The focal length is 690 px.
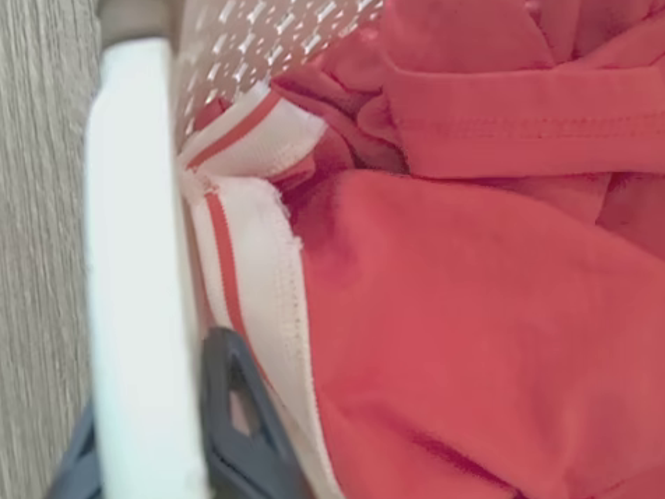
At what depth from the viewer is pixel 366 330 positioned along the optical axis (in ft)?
0.57

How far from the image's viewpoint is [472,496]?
7.05 inches

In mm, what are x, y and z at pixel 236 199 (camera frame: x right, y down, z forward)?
(-22, -12, 157)

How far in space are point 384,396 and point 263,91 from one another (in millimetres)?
81

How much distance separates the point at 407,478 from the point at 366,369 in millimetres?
27

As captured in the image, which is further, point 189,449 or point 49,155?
point 49,155

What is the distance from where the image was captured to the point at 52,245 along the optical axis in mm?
220

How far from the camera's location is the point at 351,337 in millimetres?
172

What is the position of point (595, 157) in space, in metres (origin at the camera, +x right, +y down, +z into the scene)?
(0.070, -0.025, 0.200)

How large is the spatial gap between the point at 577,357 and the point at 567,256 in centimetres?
2.7

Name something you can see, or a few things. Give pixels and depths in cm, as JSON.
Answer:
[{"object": "white side handle", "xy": [143, 241], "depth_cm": 7.2}]

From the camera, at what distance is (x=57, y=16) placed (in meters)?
0.23

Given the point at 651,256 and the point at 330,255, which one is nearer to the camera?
the point at 330,255

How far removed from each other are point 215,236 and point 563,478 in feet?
0.37

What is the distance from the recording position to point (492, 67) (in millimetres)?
198

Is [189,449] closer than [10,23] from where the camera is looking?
Yes

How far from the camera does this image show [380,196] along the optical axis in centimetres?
18.7

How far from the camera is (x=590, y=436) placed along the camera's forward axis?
193mm
